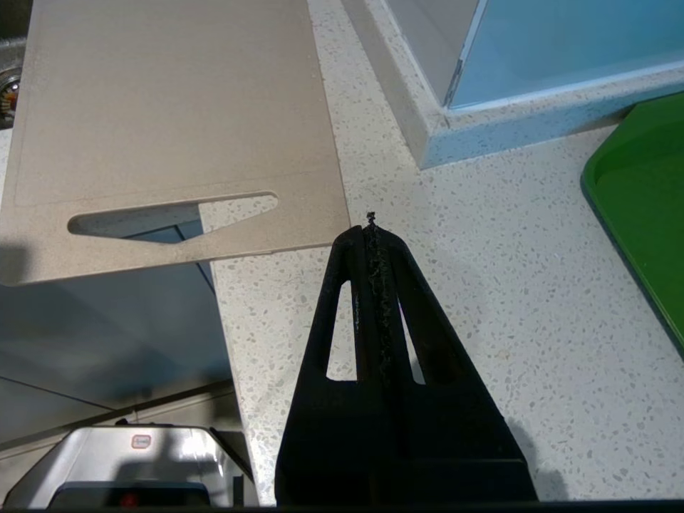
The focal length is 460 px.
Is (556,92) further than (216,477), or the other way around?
(216,477)

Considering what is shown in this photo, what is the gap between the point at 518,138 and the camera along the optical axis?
1.182ft

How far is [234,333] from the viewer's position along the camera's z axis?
299 mm

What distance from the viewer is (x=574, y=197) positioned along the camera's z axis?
0.356 meters

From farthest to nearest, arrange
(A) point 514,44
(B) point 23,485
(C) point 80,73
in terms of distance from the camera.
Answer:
(B) point 23,485, (C) point 80,73, (A) point 514,44

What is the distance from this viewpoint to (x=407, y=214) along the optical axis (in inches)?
13.53

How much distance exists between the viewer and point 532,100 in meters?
0.337

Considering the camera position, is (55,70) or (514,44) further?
(55,70)

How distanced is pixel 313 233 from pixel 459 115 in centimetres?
13.3

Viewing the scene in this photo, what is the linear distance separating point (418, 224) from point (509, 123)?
9.8cm

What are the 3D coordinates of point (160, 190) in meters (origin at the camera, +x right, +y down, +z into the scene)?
(-0.136, -0.049, 0.339)

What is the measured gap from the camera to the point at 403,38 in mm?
348

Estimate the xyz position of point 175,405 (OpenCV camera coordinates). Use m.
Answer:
(-0.415, 0.370, 1.125)

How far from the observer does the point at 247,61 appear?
15.42 inches

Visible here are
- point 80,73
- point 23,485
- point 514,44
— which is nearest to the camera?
point 514,44

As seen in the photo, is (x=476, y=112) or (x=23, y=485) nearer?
(x=476, y=112)

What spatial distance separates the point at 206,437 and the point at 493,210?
73.8 centimetres

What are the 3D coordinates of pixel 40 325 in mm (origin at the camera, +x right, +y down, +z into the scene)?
(-340, 79, 504)

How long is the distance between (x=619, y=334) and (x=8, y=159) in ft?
1.507

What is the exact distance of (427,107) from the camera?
1.079 feet

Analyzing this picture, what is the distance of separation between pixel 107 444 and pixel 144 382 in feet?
0.419

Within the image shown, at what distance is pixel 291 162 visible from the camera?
35.4cm

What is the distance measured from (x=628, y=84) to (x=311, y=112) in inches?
9.46
